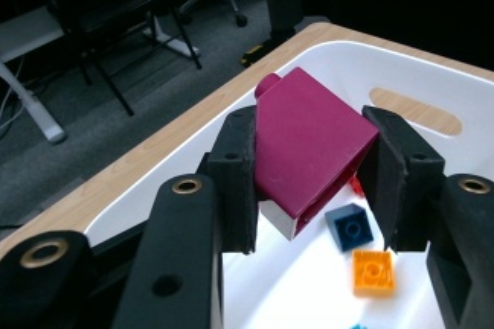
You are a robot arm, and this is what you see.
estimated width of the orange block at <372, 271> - 3.2 centimetres
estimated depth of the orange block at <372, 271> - 27.4 centimetres
